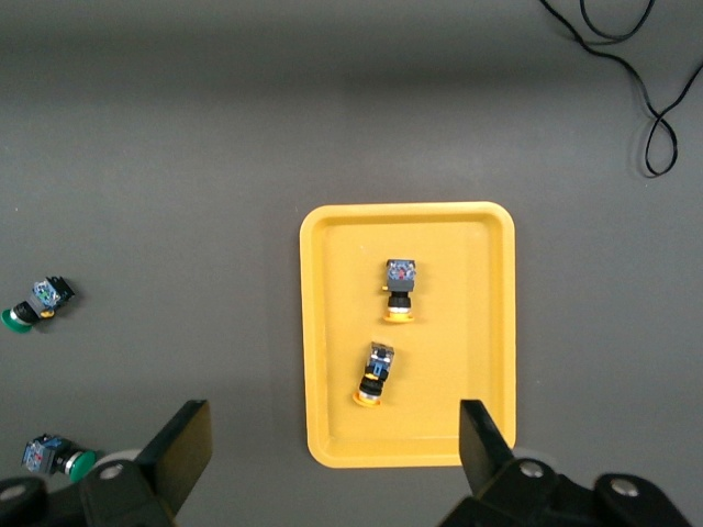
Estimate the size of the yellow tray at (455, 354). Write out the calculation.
Physical span ~ 33.6 cm
Edge pixels: (406, 204), (412, 466)
Span in pixels = sqrt((412 - 406)**2 + (466 - 204)**2) = 262 px
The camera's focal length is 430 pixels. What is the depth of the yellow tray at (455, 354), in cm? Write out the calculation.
Depth = focal length * physical span / span in pixels = 430 * 33.6 / 262 = 55.1 cm
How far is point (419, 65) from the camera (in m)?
0.548
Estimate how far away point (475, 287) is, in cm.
55.8
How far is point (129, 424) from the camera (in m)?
0.578
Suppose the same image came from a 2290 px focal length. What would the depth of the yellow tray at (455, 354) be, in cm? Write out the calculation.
Depth = focal length * physical span / span in pixels = 2290 * 33.6 / 262 = 293.7 cm
